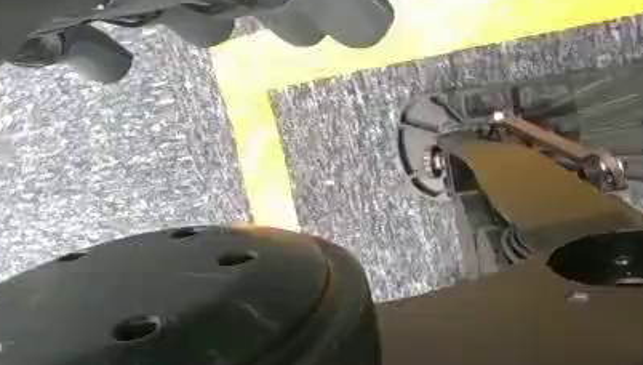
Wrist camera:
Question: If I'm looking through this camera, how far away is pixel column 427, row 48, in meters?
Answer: 0.492 m

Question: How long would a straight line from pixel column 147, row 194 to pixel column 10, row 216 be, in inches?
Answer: 6.7 in

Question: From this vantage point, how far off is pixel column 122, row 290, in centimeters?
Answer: 13.6 cm

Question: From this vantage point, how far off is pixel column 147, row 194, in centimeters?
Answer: 59.5 cm

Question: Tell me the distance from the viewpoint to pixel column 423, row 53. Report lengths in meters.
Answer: 0.493 m

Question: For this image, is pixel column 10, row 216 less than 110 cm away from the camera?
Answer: Yes

